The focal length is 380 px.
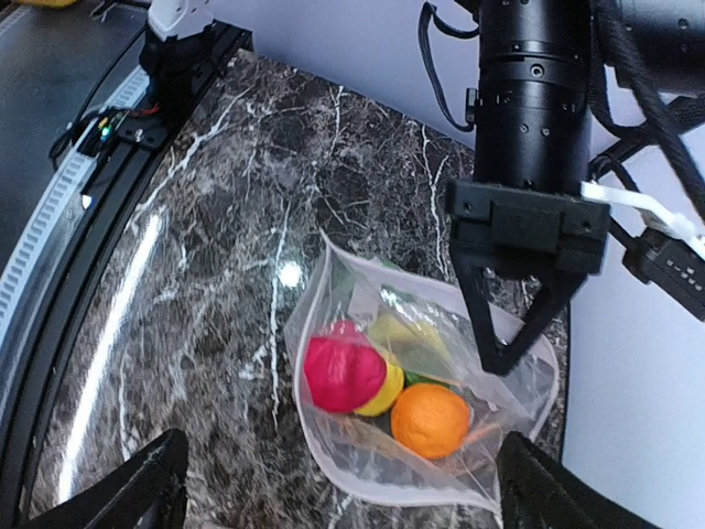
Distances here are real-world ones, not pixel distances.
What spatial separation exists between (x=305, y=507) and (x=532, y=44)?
0.446m

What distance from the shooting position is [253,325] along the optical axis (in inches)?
16.32

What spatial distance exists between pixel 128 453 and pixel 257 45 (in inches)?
26.59

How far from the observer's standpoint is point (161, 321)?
379mm

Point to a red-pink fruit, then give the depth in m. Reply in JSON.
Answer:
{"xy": [344, 374], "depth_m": 0.290}

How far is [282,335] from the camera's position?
422 mm

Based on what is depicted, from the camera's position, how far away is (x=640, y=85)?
0.351ft

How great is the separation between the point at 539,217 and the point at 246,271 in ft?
1.188

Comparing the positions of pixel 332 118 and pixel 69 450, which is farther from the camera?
pixel 332 118

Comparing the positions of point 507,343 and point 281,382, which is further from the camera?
point 281,382

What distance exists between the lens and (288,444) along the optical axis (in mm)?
380

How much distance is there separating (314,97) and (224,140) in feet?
0.576

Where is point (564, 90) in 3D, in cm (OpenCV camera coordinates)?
(9.2, -7.2, 12.6)

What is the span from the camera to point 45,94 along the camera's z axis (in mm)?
406

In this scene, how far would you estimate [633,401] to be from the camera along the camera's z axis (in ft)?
1.420

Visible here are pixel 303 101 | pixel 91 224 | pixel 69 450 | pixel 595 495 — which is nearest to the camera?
pixel 595 495

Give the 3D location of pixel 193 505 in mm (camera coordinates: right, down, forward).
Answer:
(-156, 252, 321)

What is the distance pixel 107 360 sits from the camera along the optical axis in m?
0.342
